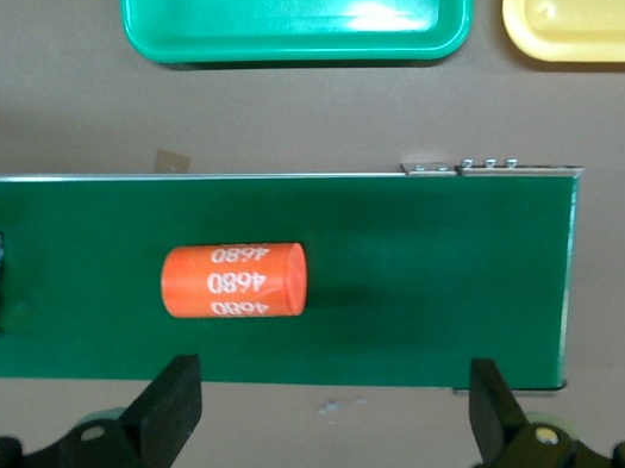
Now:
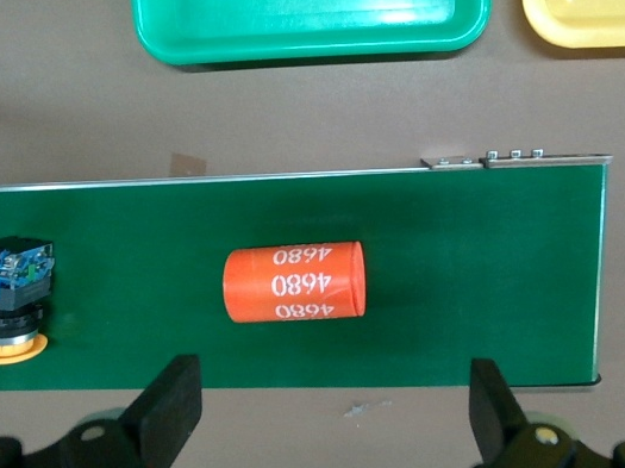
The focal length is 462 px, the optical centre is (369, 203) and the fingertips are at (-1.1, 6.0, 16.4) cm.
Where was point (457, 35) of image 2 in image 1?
[439, 44]
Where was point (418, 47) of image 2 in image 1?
[400, 54]
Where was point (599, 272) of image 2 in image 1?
[567, 280]
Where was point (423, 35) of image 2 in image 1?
[405, 42]
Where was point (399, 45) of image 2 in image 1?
[382, 52]
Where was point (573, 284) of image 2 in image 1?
[539, 291]
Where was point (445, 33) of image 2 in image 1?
[428, 42]
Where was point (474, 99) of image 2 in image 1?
[454, 107]
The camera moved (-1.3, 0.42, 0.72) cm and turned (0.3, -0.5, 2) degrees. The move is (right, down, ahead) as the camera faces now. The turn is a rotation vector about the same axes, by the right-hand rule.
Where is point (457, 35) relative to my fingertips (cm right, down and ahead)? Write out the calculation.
Same point in image 1: (439, 44)
Lens distortion: small
Without the rotation = (439, 44) rotated by (-0.3, 0.5, -2) degrees = (437, 44)
Shift in x = 437 - 457 = -20 px
Pixels from centre = 437 - 369 = 68 px
Depth = (focal length × move right - pixels from centre × move ahead) / shift = (462 × (-1.3) - 68 × 0.72) / (-20) = (-600.6 - 48.96) / (-20) = -649.56 / (-20) = 32.5 cm
Right of the camera = (x - centre x) × depth / focal length = (457 - 369) × 32.5 / 462 = 6.2 cm
Down from the camera = (y - centre y) × depth / focal length = (35 - 203) × 32.5 / 462 = -11.8 cm
Offset = (right, down, depth) - fingertips = (6.2, -11.8, 32.5) - (-1.1, 6.0, 16.4) = (7.3, -17.8, 16.1) cm
If I closed now, would that point be between the fingertips? no
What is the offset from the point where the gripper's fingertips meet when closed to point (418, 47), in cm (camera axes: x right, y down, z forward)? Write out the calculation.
Same point in image 1: (400, 54)
Lens distortion: small
Without the rotation = (400, 54) rotated by (-0.3, 0.5, -2) degrees = (399, 56)
Shift in x = 399 - 418 = -19 px
Pixels from centre = 399 - 369 = 30 px
Depth = (focal length × move right - pixels from centre × move ahead) / shift = (462 × (-1.3) - 30 × 0.72) / (-19) = (-600.6 - 21.6) / (-19) = -622.2 / (-19) = 32.7 cm
Right of the camera = (x - centre x) × depth / focal length = (418 - 369) × 32.7 / 462 = 3.5 cm
Down from the camera = (y - centre y) × depth / focal length = (47 - 203) × 32.7 / 462 = -11.0 cm
Offset = (right, down, depth) - fingertips = (3.5, -11.0, 32.7) - (-1.1, 6.0, 16.4) = (4.6, -17.0, 16.3) cm
If I closed now, would that point be between the fingertips? no
